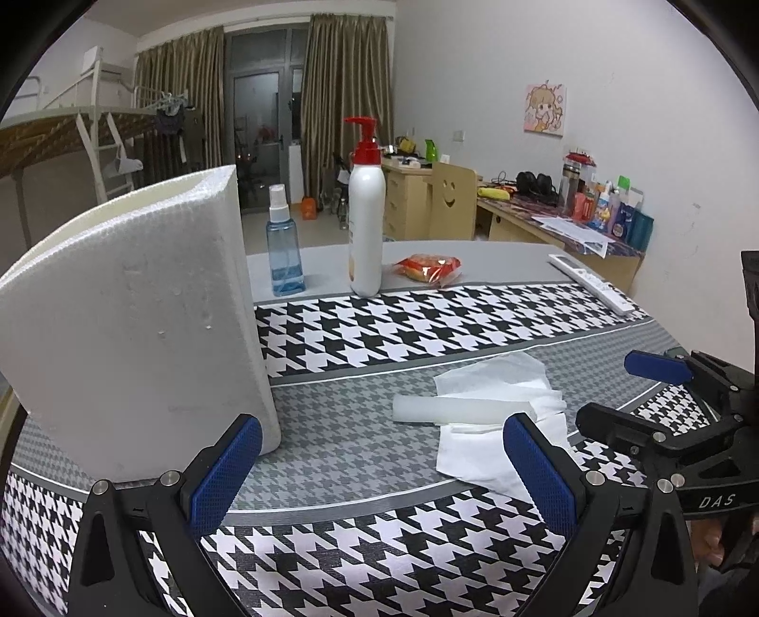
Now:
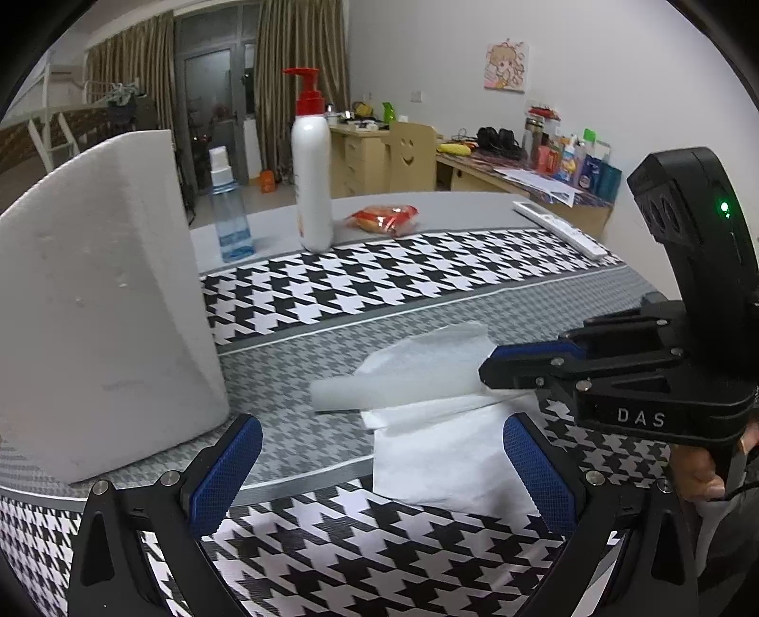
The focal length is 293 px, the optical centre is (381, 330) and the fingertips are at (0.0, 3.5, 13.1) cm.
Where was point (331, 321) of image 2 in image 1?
[378, 367]
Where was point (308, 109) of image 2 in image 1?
[366, 159]
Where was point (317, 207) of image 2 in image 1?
[369, 254]
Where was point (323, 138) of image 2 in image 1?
[380, 189]
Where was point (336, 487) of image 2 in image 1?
[373, 515]
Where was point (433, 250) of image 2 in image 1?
[473, 303]
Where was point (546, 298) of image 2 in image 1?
[574, 355]
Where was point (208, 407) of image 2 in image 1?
[267, 437]
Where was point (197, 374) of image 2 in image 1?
[261, 406]
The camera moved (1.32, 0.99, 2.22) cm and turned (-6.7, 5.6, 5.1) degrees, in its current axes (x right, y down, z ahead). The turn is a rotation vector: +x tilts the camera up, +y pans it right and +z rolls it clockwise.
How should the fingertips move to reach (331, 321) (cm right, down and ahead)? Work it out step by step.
Same point in image 1: (378, 367)
Lens distortion: small
With the camera's turn undone = (378, 367) rotated by (6.7, -5.6, -5.1) degrees = (351, 334)
Parallax in x = 351 - 331 = 20 px
Pixels from centre = 351 - 381 = -30 px
Depth = (focal length * move right - pixels from centre * move ahead) / parallax = (293 * 1.32 - (-30) * 2.22) / 20 = (386.76 - (-66.6)) / 20 = 453.36 / 20 = 22.7 cm
Right of the camera = (x - centre x) * depth / focal length = (331 - 381) * 22.7 / 293 = -3.9 cm
Down from the camera = (y - centre y) * depth / focal length = (321 - 330) * 22.7 / 293 = -0.7 cm
From the fingertips = (right, down, depth) - fingertips = (-3.9, -0.7, 22.7) - (0.0, 3.5, 13.1) = (-3.9, -4.2, 9.6) cm
Is that point where the fingertips would close? no
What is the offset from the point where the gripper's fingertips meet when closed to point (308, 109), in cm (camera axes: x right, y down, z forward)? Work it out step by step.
Same point in image 1: (366, 159)
Lens distortion: too large to triangulate
Depth by eye ~ 21.2 cm
Right of the camera ~ -6.9 cm
Down from the camera ~ -20.9 cm
From the fingertips = (right, down, depth) - fingertips = (-6.9, -20.9, 21.2) - (0.0, 3.5, 13.1) = (-6.9, -24.4, 8.1) cm
Is that point where the fingertips would close? no
